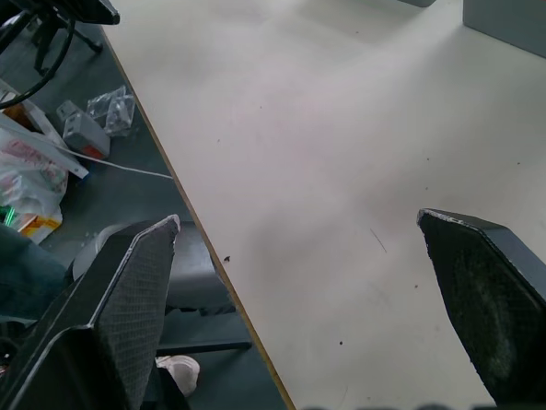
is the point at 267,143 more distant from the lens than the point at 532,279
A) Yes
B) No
A
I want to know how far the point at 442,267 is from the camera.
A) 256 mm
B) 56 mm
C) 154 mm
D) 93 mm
D
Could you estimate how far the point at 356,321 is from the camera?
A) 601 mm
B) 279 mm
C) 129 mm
C
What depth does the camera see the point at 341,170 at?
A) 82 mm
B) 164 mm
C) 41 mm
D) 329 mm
B
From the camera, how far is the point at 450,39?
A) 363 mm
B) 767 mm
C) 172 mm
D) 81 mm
C
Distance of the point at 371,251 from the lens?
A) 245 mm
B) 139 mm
B
